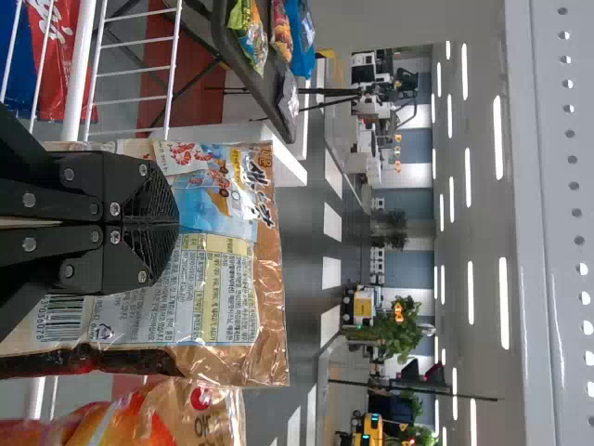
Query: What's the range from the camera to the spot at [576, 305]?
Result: 0.7 feet.
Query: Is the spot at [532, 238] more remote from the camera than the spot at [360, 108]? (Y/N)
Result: N.
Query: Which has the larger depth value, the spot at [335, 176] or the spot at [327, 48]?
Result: The spot at [335, 176].
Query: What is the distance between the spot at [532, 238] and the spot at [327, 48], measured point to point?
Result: 7.5 feet.
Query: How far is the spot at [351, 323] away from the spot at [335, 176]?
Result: 8.8 feet.
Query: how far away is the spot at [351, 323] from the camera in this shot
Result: 21.6 feet.
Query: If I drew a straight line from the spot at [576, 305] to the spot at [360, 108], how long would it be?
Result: 22.0 feet.
